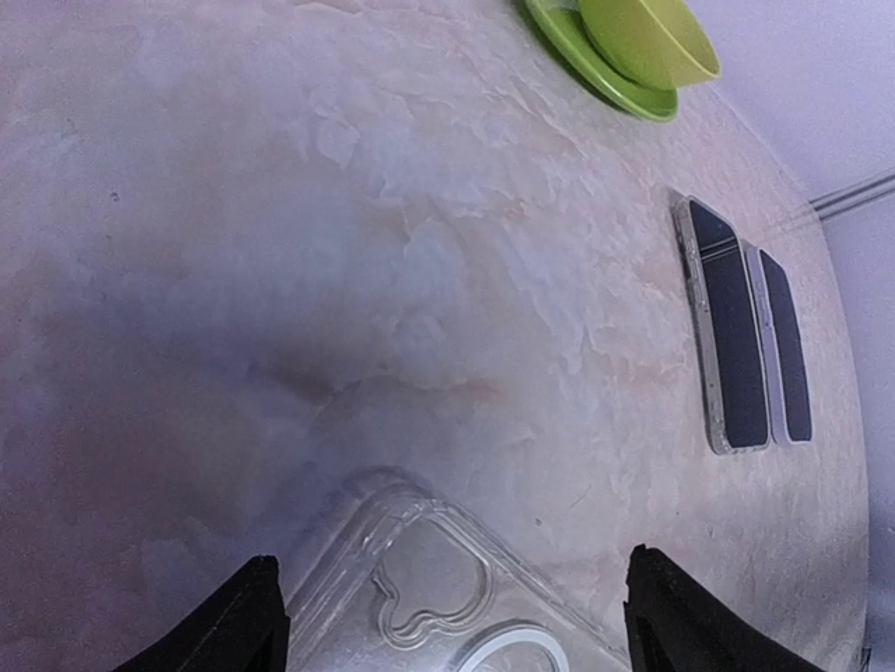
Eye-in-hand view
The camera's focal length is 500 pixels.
left or right from the jaws to the phone near column 734, row 395:
right
finger alignment to the green plate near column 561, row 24 (cm; positive means right and up):
6.5, 14.3
the green plate ahead of fingertips along the tool axis (cm):
23.6
